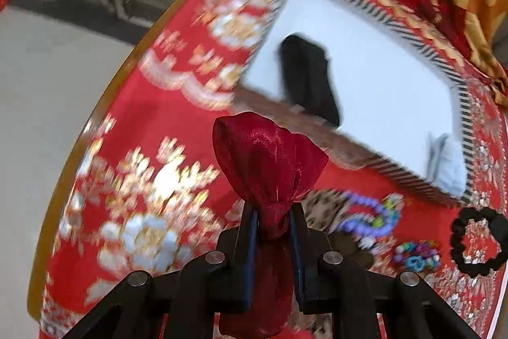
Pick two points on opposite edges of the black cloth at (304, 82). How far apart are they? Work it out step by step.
Real span ≈ 4.3 cm
Endpoints: (284, 87), (328, 77)
Apparent span = √((328 - 284)² + (87 - 77)²) = 45 px
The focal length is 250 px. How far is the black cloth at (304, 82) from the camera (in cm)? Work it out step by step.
Depth = focal length · real span / apparent span = 250 · 4.3 / 45 = 23.9 cm
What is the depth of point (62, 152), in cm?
83.0
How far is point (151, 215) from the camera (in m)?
0.188
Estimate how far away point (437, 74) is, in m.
0.352
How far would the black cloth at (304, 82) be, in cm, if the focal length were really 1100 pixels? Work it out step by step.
Depth = focal length · real span / apparent span = 1100 · 4.3 / 45 = 105.1 cm
